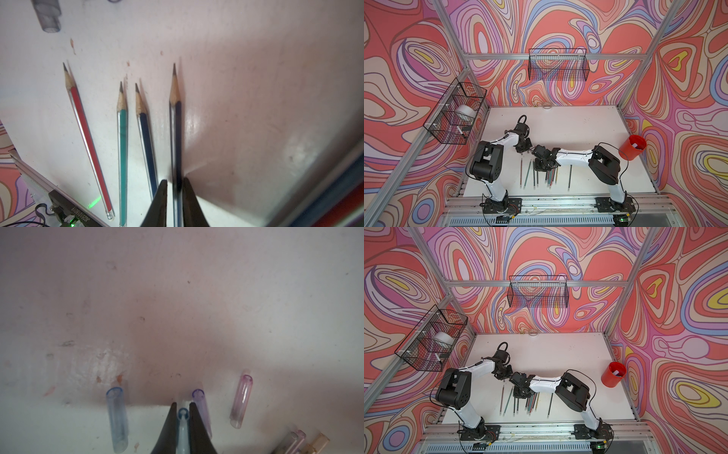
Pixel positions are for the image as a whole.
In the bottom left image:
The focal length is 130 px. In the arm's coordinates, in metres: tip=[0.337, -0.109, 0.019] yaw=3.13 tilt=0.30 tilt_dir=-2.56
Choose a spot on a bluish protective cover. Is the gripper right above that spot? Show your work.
Bluish protective cover: pixel (183, 416)
Where the gripper would land: (182, 410)
Offset right in the picture ≈ 0.000 m
Offset up in the picture ≈ -0.003 m
Picture right, in the arm's axes = (cos(yaw), sin(yaw)) = (cos(3.13), sin(3.13)) = (-1.000, 0.012)
Picture up, in the arm's axes = (-sin(yaw), cos(yaw)) = (-0.012, -1.000)
Move = offset right · picture right + offset up · picture up = 0.000 · (-1.000, 0.012) + (-0.003) · (-0.012, -1.000) = (0.000, 0.003) m
Target = tip + move = (0.337, -0.109) + (0.000, 0.003) = (0.337, -0.106) m
Length of the move = √(0.000² + 0.003²) = 0.003 m
Lined up (within 0.02 m)? 0.003 < 0.02, so yes
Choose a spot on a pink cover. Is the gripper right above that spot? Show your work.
Pink cover: pixel (242, 401)
Where the gripper would land: (182, 410)
Offset right in the picture ≈ 0.057 m
Offset up in the picture ≈ -0.009 m, after correcting for the viewing angle (in raw pixels, the point is above the landing spot)
Picture right, in the arm's axes = (cos(yaw), sin(yaw)) = (cos(3.13), sin(3.13)) = (-1.000, 0.012)
Picture up, in the arm's axes = (-sin(yaw), cos(yaw)) = (-0.012, -1.000)
Move = offset right · picture right + offset up · picture up = 0.057 · (-1.000, 0.012) + (-0.009) · (-0.012, -1.000) = (-0.057, 0.010) m
Target = tip + move = (0.337, -0.109) + (-0.057, 0.010) = (0.280, -0.099) m
Length of the move = √((-0.057)² + 0.010²) = 0.058 m
Lined up (within 0.02 m)? 0.058 ≥ 0.02, so no
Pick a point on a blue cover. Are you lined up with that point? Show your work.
Blue cover: pixel (116, 420)
Where the gripper would land: (182, 410)
Offset right in the picture ≈ -0.048 m
Offset up in the picture ≈ -0.005 m
Picture right, in the arm's axes = (cos(yaw), sin(yaw)) = (cos(3.13), sin(3.13)) = (-1.000, 0.012)
Picture up, in the arm's axes = (-sin(yaw), cos(yaw)) = (-0.012, -1.000)
Move = offset right · picture right + offset up · picture up = -0.048 · (-1.000, 0.012) + (-0.005) · (-0.012, -1.000) = (0.048, 0.004) m
Target = tip + move = (0.337, -0.109) + (0.048, 0.004) = (0.385, -0.105) m
Length of the move = √(0.048² + 0.004²) = 0.048 m
Lined up (within 0.02 m)? 0.048 ≥ 0.02, so no
